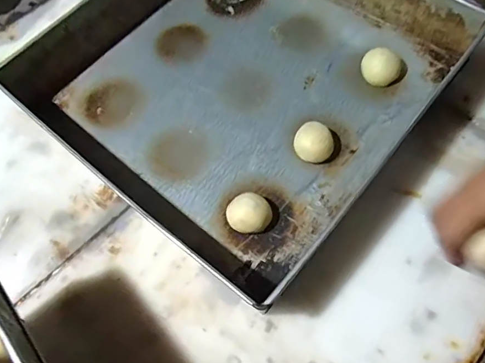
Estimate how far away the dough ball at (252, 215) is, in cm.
43.8
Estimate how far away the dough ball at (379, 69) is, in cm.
50.1
